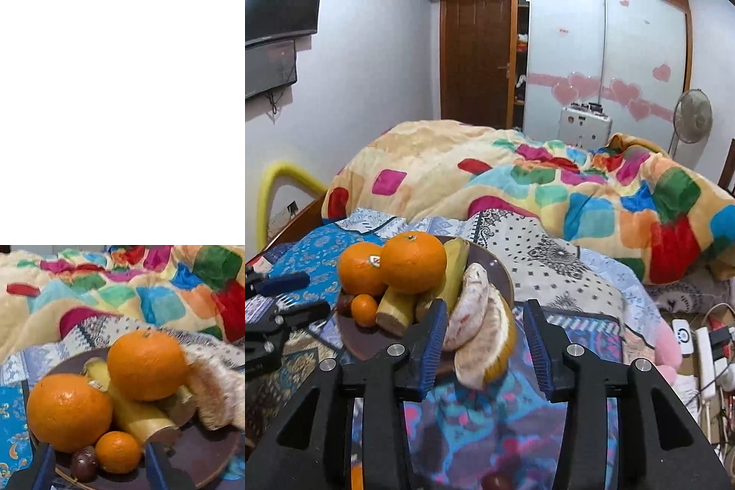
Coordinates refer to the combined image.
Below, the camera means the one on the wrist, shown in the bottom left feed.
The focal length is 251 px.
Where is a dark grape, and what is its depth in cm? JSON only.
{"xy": [85, 463], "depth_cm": 16.7}
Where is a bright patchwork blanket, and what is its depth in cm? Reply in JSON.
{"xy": [100, 301], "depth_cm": 52.5}
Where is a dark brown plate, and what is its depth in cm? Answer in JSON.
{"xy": [206, 460], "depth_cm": 18.2}
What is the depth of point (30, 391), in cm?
26.4
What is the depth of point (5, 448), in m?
0.207
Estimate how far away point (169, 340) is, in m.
0.185
